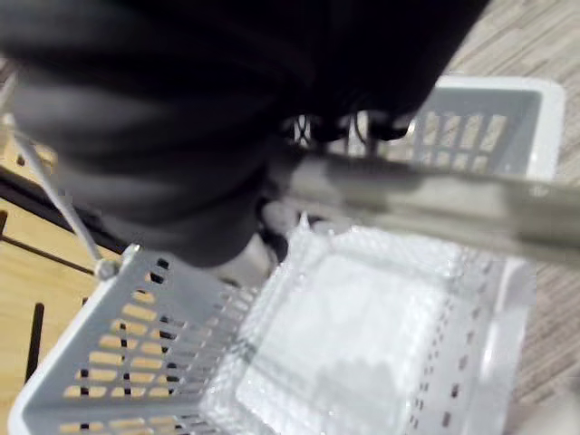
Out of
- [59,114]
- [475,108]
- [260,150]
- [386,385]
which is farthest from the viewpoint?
[386,385]

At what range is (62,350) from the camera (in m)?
0.21

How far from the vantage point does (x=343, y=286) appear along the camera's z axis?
344 millimetres

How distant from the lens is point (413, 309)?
306 mm

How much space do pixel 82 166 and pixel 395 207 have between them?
69mm

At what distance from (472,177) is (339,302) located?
0.29m

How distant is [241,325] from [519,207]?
0.36m

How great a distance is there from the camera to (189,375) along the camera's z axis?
0.32m

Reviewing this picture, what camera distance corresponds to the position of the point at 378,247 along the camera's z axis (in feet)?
1.14

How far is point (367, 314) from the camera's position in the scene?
321 millimetres

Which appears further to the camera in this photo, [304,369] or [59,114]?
[304,369]

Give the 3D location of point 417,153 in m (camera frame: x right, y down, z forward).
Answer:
(0.119, -0.066, 0.241)

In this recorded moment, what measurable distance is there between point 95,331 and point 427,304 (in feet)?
1.06

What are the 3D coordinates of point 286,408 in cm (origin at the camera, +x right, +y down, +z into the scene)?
(0.5, 20.5, 31.2)

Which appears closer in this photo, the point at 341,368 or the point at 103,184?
the point at 103,184

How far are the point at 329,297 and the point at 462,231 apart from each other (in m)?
0.29

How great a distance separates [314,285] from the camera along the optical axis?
1.173 feet

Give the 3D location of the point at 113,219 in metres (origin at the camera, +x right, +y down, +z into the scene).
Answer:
(-0.042, -0.002, 0.067)

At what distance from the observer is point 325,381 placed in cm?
30.8

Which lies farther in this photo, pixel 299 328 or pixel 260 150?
pixel 299 328

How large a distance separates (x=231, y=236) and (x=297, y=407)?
30.7cm

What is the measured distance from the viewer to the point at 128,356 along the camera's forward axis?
0.26 meters

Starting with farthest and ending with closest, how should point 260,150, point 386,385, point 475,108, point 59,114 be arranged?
point 386,385, point 475,108, point 260,150, point 59,114
